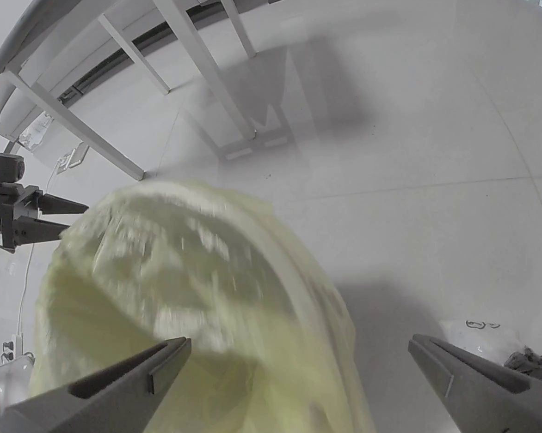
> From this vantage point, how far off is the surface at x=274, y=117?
roughly 519 mm
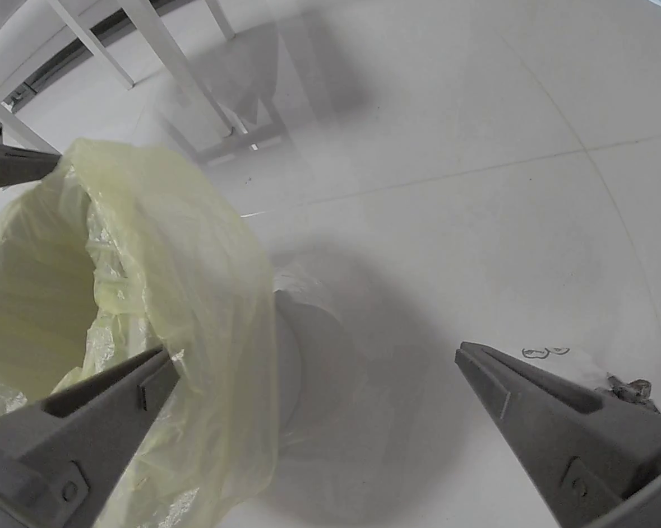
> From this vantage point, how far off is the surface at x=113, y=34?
roughly 900 mm
